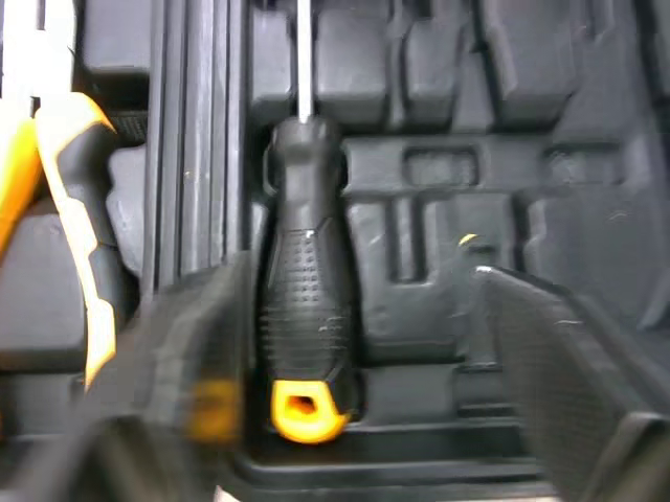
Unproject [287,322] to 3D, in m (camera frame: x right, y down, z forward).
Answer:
(-0.012, 0.019, 0.109)

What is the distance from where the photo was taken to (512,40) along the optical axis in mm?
127

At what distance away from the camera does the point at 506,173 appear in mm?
125

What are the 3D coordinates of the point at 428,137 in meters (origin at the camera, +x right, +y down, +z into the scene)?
(0.029, -0.034, 0.126)

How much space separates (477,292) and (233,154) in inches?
3.08

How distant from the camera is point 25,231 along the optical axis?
0.120 m

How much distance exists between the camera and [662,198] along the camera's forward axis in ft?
0.404

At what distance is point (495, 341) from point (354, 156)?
6.6 cm

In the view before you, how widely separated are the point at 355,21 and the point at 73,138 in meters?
0.090

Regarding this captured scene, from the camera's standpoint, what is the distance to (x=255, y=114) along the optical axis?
12.1cm

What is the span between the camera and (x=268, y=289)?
0.367 feet

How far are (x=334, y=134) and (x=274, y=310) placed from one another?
0.176 ft

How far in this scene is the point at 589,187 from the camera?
122 millimetres

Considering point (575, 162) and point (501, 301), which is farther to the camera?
point (575, 162)

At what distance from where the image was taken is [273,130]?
122 mm

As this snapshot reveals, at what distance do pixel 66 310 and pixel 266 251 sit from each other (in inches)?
2.30

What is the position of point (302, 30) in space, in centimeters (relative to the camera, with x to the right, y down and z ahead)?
(-1.0, -6.6, 12.4)

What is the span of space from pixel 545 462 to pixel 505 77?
10.6cm

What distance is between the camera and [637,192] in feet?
0.401
